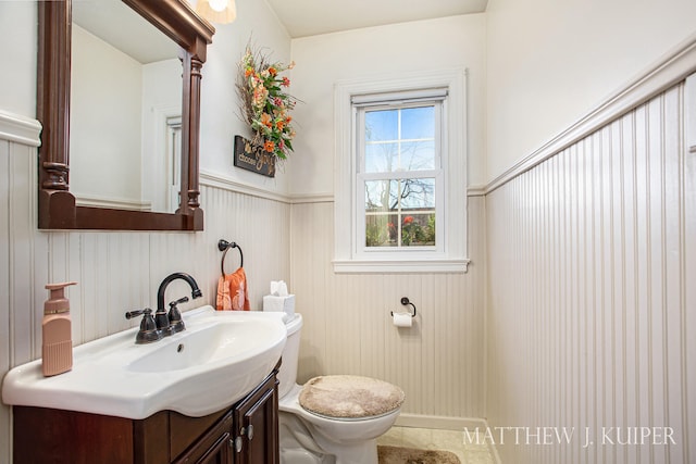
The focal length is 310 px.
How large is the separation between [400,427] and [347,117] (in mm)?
2064

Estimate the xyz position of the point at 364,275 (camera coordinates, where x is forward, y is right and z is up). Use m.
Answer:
(2.08, 0.11, -0.29)

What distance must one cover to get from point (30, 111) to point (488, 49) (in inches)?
84.6

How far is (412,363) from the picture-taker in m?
2.01

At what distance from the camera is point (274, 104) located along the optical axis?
1.71 m

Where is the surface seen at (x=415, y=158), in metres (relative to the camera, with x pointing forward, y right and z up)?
(2.12, 0.46, 0.50)

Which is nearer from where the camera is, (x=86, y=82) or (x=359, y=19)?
(x=86, y=82)

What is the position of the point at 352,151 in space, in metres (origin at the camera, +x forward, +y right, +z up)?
(2.15, 0.03, 0.55)

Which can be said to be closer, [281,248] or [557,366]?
[557,366]

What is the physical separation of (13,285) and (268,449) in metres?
0.92

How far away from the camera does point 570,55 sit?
93 centimetres

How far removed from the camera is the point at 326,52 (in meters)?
2.15

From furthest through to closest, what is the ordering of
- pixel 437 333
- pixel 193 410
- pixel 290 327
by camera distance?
pixel 437 333
pixel 290 327
pixel 193 410

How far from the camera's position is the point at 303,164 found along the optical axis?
2186 mm

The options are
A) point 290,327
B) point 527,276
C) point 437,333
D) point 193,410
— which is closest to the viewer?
point 193,410

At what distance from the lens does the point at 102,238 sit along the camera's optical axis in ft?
2.98

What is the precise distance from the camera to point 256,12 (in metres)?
1.75

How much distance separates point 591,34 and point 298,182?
1697mm

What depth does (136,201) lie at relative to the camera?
1008mm

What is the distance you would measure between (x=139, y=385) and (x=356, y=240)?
1604 mm

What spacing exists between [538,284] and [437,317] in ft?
3.01

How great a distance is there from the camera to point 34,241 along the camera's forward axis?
0.74 metres

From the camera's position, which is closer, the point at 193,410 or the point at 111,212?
the point at 193,410
